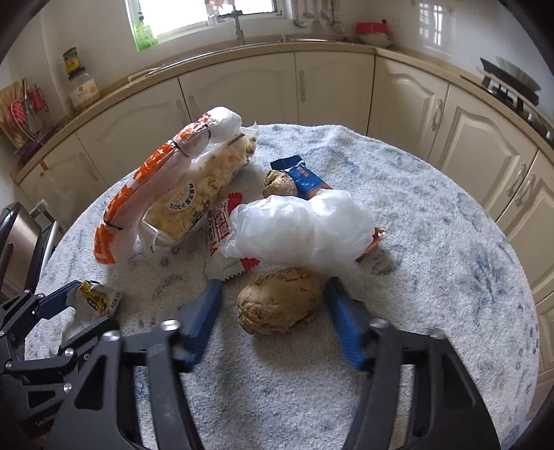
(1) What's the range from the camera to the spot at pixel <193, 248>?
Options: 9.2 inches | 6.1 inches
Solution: 6.1 inches
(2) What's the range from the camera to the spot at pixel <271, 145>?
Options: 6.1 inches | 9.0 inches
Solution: 9.0 inches
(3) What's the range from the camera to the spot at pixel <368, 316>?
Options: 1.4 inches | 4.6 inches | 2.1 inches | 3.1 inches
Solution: 3.1 inches
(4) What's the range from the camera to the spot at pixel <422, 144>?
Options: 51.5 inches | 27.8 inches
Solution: 27.8 inches
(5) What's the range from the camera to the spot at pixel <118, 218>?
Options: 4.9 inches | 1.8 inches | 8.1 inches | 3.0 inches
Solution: 4.9 inches
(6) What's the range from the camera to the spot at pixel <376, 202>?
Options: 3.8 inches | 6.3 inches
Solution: 6.3 inches
